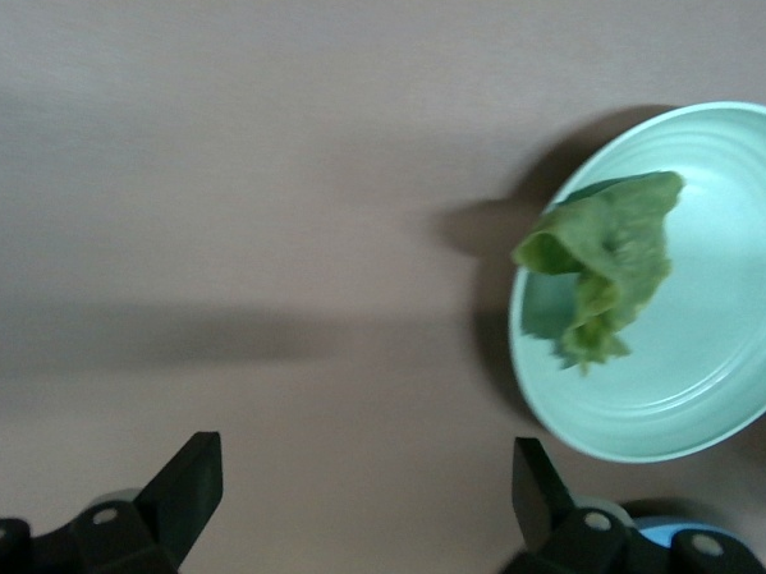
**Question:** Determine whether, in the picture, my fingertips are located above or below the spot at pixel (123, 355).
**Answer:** below

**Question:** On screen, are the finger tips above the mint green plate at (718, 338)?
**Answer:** no

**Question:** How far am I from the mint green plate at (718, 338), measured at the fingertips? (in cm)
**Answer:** 23.1

